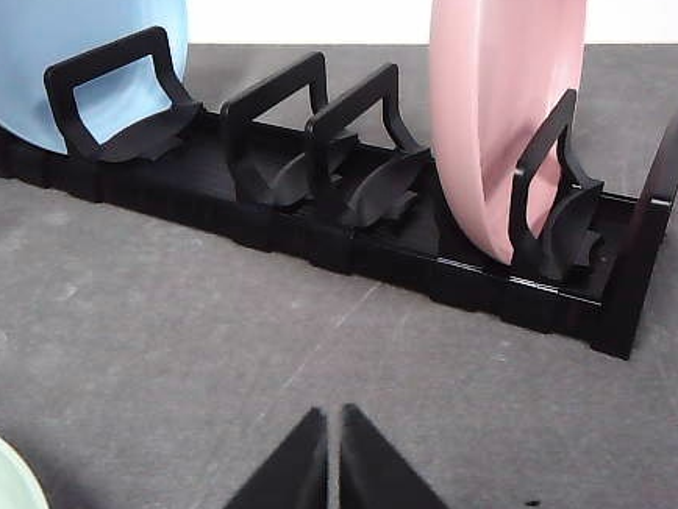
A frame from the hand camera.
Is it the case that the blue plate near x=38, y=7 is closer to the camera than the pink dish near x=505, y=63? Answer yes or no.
no
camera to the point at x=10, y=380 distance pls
roughly 30.3 cm
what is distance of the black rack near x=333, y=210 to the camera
roughly 36.9 cm
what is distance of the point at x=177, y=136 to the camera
roughly 48.4 cm
